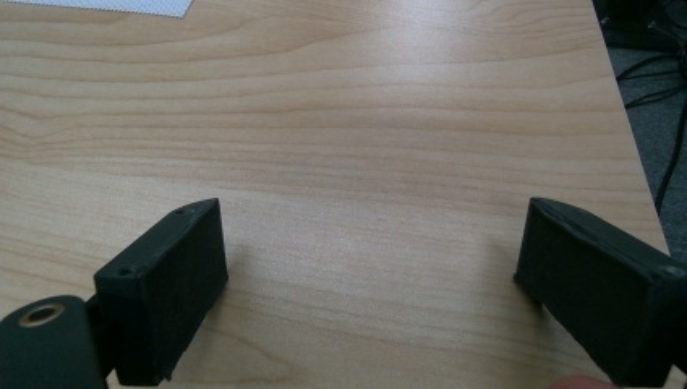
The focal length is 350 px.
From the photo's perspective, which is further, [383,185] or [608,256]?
[383,185]

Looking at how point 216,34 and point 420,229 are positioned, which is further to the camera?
point 216,34

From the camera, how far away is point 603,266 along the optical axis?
63mm

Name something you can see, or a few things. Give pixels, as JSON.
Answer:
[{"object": "mat", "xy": [122, 5]}]

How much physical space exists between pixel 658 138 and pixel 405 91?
4.146 ft

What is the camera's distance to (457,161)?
0.119m

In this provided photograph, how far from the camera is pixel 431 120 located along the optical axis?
0.127 m

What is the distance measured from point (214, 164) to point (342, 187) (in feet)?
0.145

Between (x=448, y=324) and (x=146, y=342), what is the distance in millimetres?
72

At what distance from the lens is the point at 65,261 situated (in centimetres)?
10.3

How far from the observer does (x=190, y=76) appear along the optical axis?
138 millimetres

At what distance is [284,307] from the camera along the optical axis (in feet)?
0.318

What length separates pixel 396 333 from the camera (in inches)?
3.68

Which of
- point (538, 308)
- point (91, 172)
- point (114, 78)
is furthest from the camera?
point (114, 78)

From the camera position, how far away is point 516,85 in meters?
0.135

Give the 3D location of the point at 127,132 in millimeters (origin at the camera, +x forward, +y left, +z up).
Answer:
(125, 77, 22)

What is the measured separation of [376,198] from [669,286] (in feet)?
0.235

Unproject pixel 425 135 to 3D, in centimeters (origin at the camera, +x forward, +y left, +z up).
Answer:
(12.4, -2.9, 2.1)
